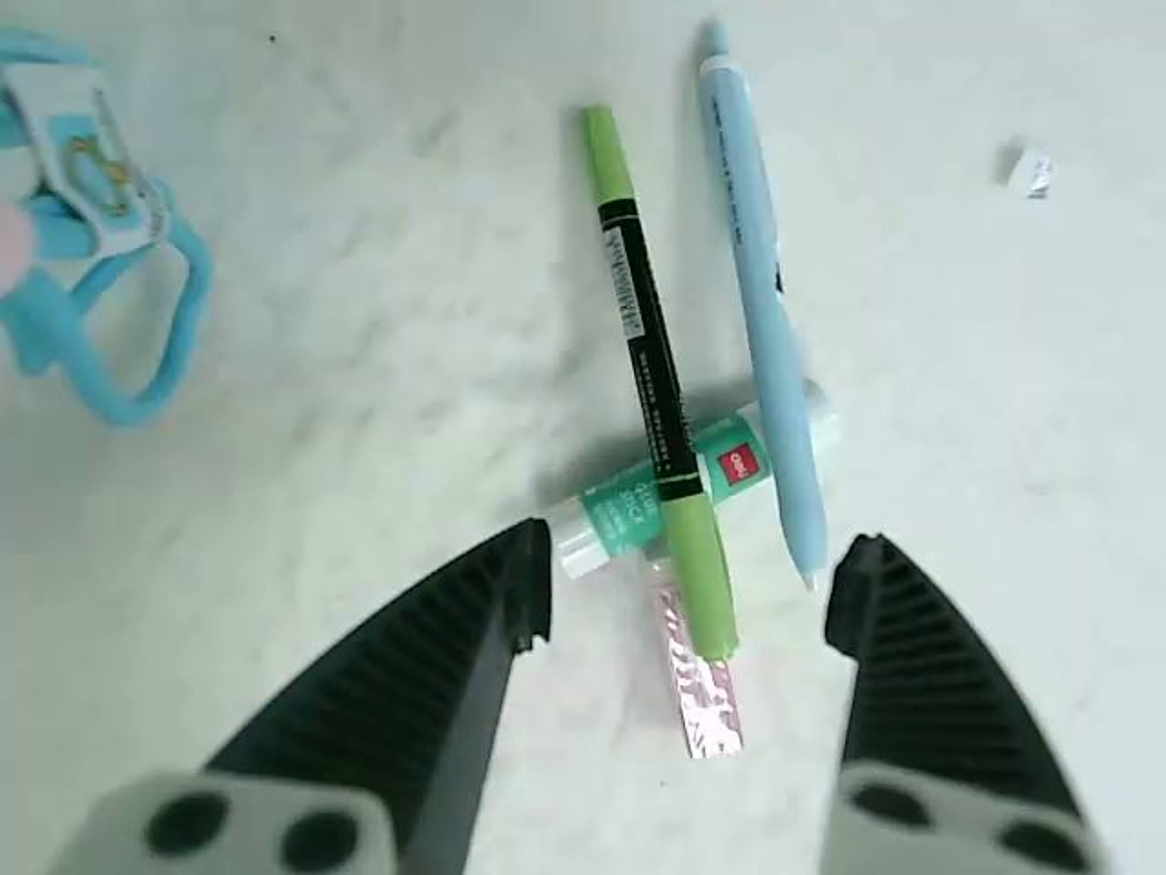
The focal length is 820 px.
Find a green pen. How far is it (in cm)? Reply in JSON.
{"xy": [689, 524], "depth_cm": 21.5}
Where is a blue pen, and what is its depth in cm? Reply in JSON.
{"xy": [726, 110], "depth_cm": 21.9}
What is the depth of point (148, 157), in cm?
20.9
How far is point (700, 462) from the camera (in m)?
0.222
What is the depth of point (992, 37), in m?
0.238
